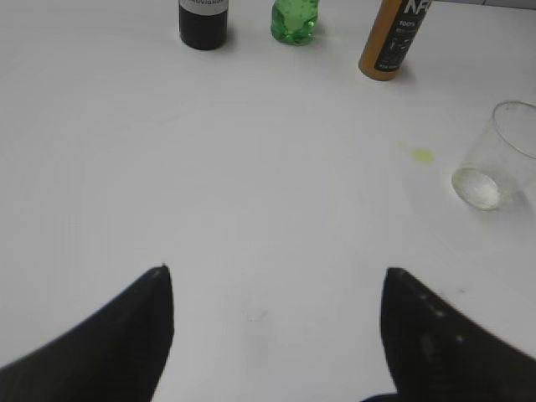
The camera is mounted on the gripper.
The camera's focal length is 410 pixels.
You're trying to reach the green soda bottle at 295,17. Move left or right? Right
Are my finger tips less than 5.1 inches off from the cup at 497,167? Write 1 for yes and 0 for no. 0
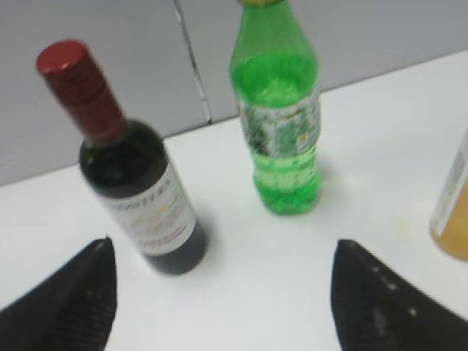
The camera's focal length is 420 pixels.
You're trying to reach the wine bottle at 125,166. Move left or right? Left
Are my finger tips less than 4 inches off from the green soda bottle at 274,67? Write 1 for yes and 0 for no. 0
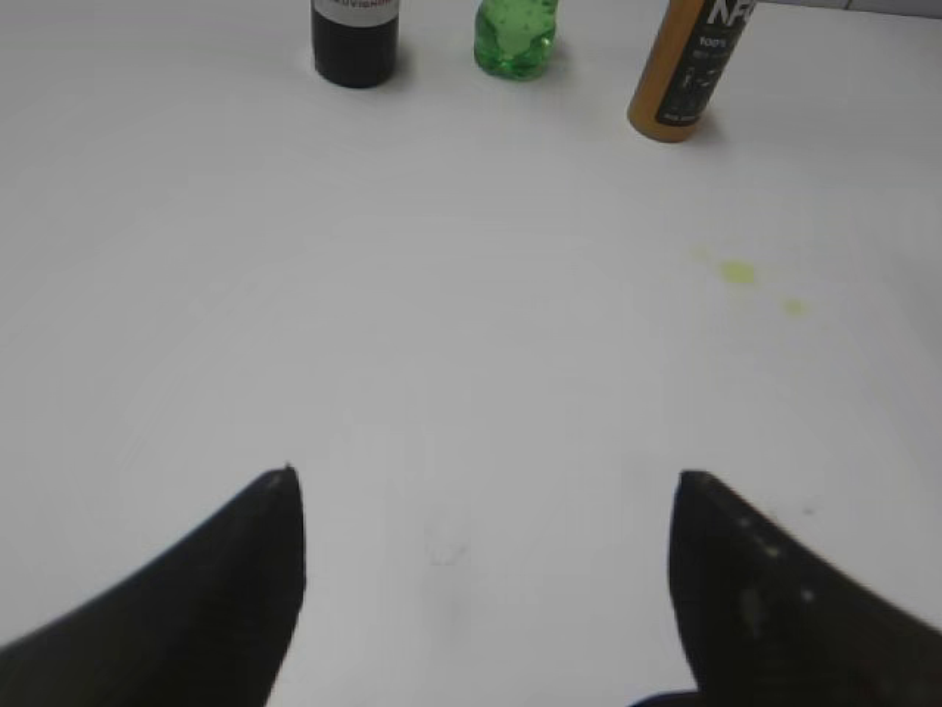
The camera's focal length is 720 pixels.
You're trying to reach the wine bottle at 355,33. Move left or right? Left
